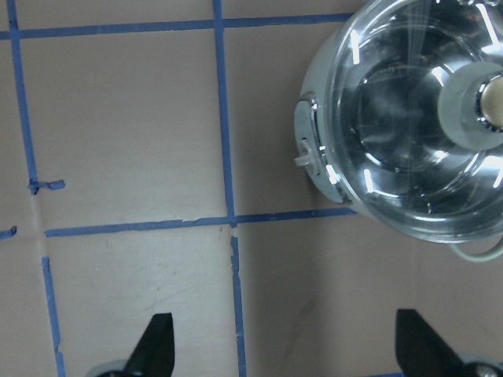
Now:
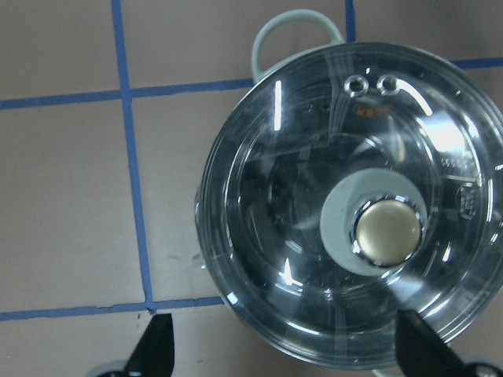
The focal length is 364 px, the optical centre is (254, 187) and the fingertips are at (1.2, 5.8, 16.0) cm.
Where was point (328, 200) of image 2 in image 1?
[445, 88]
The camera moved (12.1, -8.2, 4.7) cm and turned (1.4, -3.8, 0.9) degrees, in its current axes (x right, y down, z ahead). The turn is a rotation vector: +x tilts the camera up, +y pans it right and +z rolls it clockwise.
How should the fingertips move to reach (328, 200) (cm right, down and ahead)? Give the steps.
In image 1: (445, 88)
Lens distortion: small
With the camera's turn undone = (445, 88) rotated by (-1.4, 3.8, -0.9) degrees = (474, 91)
Disparity in x = 474 - 328 = 146 px
Pixels from centre = 474 - 254 = 220 px
Depth = (focal length × move right - pixels from centre × move ahead) / disparity = (364 × 12.1 - 220 × 4.7) / 146 = (4404.4 - 1034) / 146 = 3370.4 / 146 = 23.1 cm
Right of the camera = (x - centre x) × depth / focal length = (328 - 254) × 23.1 / 364 = 4.7 cm
Down from the camera = (y - centre y) × depth / focal length = (200 - 187) × 23.1 / 364 = 0.8 cm
Offset = (right, down, depth) - fingertips = (4.7, 0.8, 23.1) - (1.2, 5.8, 16.0) = (3.5, -5.0, 7.1) cm
Would the fingertips close on that exact spot? no
